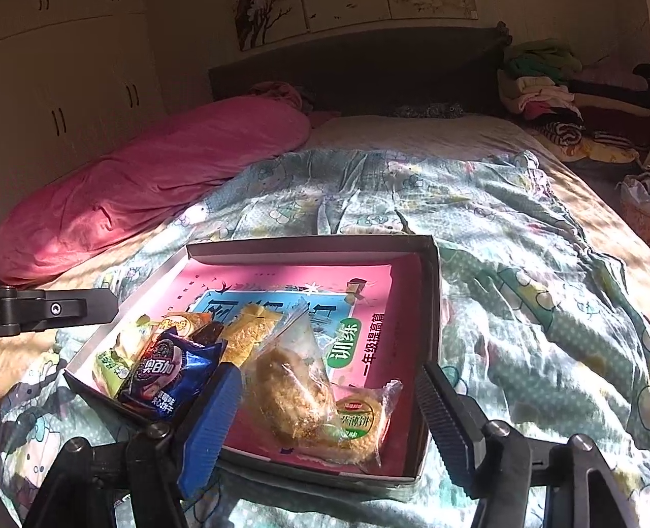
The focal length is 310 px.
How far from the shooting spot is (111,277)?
0.38 m

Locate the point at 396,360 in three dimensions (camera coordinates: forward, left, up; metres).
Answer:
(0.202, -0.049, -0.065)

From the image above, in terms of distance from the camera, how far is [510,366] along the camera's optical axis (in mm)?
169

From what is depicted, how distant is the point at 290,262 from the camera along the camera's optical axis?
347mm

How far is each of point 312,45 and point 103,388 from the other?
231.1cm

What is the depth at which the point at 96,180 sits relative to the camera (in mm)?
599

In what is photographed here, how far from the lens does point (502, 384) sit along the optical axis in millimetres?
169

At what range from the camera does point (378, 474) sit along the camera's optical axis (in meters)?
0.12

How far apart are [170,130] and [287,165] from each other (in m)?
0.40

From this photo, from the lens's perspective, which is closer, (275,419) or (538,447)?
(538,447)

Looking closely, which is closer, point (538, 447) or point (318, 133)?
point (538, 447)

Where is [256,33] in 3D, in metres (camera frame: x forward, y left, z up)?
(1.933, 0.545, 1.841)

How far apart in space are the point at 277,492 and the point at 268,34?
8.702ft

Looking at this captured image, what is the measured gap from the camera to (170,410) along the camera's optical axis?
0.476ft

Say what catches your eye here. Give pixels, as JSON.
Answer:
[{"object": "clear pastry bag", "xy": [294, 387]}]

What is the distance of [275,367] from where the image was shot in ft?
0.47

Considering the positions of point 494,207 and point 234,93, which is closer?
point 494,207

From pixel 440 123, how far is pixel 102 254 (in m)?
1.36
